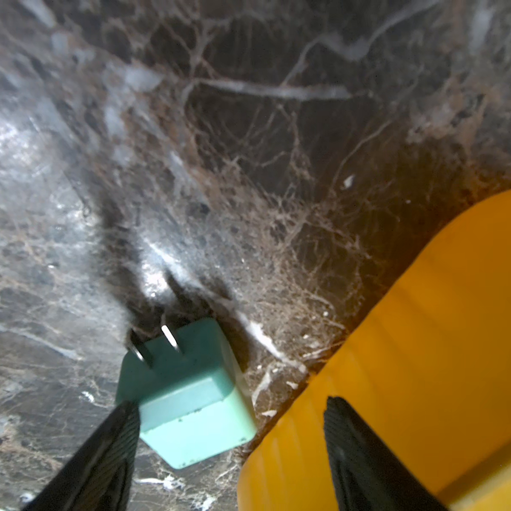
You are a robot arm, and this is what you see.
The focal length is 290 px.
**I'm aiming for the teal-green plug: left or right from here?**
left

